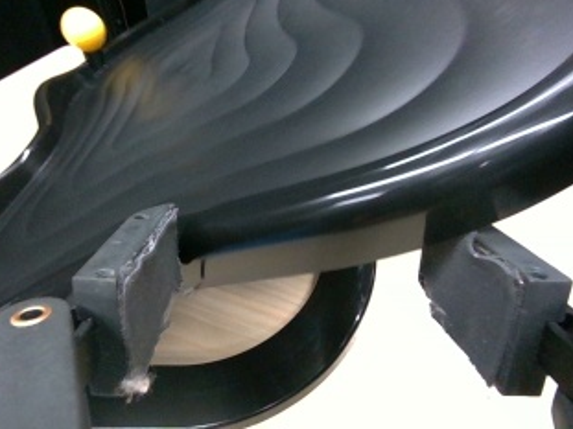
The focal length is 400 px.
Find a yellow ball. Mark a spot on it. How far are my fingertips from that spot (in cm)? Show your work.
Where the fingertips would meet: at (298, 231), depth ≈ 11.2 cm
Yellow ball: at (83, 30), depth ≈ 28.9 cm
Forward = object depth - fingertip depth = 28.9 - 11.2 = 17.7 cm
Right of the fingertips ≈ -14.2 cm
Down from the fingertips ≈ -13.6 cm
Straight-line distance = √(forward² + right² + down²) = √(17.7² + (-14.2)² + (-13.6)²) = 26.5 cm
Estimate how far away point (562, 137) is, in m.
0.075
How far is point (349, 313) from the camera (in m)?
0.275
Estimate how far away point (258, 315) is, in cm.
28.2
